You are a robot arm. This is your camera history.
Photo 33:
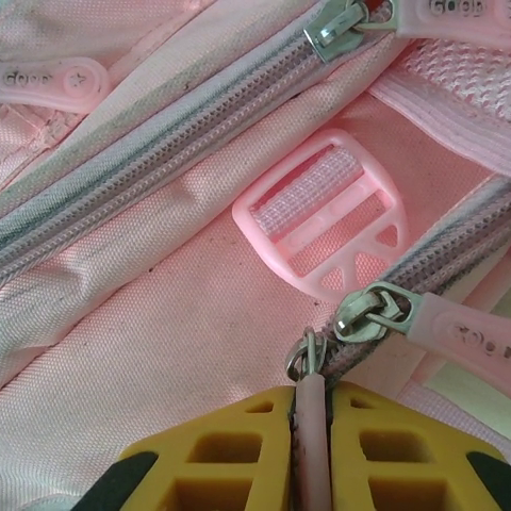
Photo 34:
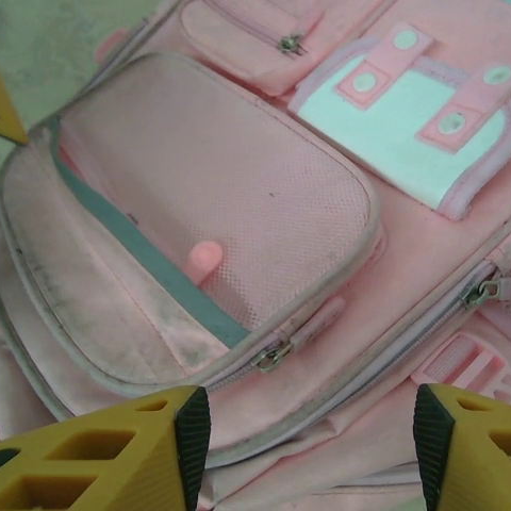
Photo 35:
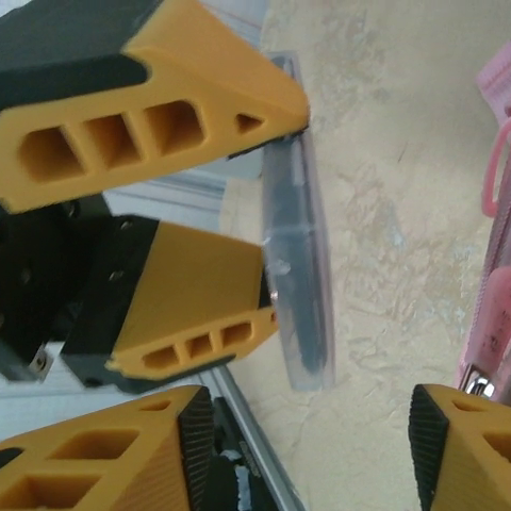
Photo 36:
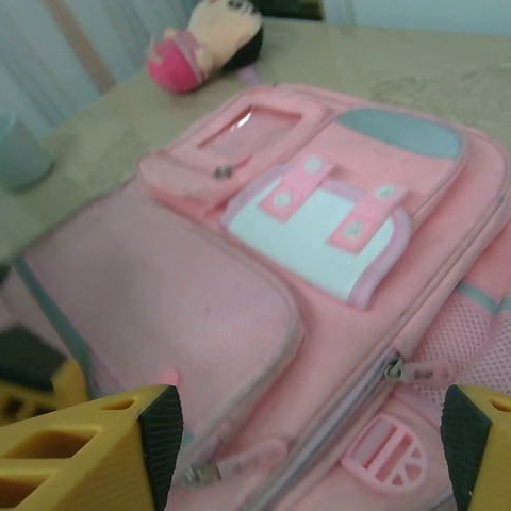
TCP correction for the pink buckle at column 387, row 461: right: 1.4 inches, down: 4.0 inches
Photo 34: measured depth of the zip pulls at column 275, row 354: 6.3 inches
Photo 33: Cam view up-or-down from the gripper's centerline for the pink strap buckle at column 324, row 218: up
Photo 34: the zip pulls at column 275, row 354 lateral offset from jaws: left: 0.6 inches
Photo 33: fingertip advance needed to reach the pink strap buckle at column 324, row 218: 1.9 inches
